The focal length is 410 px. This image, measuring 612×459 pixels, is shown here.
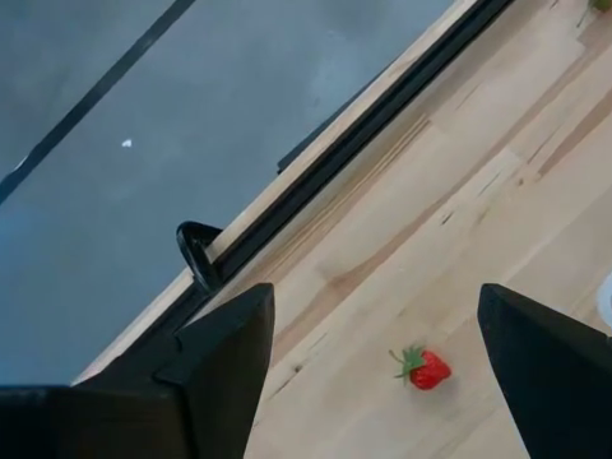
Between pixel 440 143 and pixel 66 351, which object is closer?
pixel 440 143

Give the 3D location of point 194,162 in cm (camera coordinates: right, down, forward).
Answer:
(-38.7, -23.5, 150.0)

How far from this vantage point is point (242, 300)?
0.309ft

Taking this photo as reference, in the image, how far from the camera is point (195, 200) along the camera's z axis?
147.6cm

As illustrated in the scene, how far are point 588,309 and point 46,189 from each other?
6.114ft

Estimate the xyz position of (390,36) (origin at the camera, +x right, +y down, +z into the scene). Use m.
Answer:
(0.281, -0.637, 1.339)

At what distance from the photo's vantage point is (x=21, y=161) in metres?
1.766

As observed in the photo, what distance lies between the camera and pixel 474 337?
0.346 meters

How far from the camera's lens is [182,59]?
1.590 m

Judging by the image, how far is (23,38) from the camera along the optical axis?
1.882m

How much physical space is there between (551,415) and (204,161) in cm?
149.5

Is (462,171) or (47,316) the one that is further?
(47,316)

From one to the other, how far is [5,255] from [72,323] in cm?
42.4

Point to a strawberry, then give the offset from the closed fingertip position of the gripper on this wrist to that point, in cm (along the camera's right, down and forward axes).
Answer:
[427,370], offset (8.0, 9.7, 22.5)

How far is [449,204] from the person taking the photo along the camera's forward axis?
0.372m

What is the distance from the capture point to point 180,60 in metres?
1.593

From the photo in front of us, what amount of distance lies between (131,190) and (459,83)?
1412mm

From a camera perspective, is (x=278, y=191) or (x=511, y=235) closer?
(x=511, y=235)
